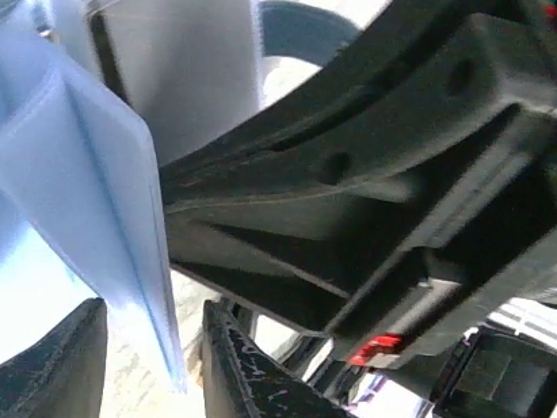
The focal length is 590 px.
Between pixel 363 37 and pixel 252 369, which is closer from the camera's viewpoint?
pixel 252 369

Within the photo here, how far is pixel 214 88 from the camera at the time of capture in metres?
0.185

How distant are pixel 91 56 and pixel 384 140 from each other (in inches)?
2.92

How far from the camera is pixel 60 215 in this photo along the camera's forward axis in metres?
0.126

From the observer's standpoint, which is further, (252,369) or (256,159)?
(256,159)

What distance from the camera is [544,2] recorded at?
0.137m

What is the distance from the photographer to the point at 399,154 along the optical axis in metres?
0.130

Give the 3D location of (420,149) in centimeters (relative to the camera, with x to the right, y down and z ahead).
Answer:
(2.8, -1.2, 12.8)

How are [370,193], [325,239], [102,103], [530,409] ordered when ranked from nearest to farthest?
[102,103] → [370,193] → [325,239] → [530,409]

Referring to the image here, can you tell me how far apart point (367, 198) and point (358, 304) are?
0.033 m

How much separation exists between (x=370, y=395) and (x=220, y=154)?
1.517 feet

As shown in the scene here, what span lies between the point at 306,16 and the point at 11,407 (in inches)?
6.54

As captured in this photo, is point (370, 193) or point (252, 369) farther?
point (370, 193)

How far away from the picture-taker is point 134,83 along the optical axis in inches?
6.23

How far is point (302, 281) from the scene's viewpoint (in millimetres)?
182

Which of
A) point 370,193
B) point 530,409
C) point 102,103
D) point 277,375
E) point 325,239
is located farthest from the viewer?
point 530,409

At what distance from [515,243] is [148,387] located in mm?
175

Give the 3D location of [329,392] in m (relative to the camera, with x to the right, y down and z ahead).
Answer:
(0.038, 0.142, 0.458)

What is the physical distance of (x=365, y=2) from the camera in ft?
0.941

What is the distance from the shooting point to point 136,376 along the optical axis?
24.3cm

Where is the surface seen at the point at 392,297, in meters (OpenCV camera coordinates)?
(0.029, 0.023, 0.157)

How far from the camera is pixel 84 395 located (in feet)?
0.361

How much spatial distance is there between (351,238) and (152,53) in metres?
0.075
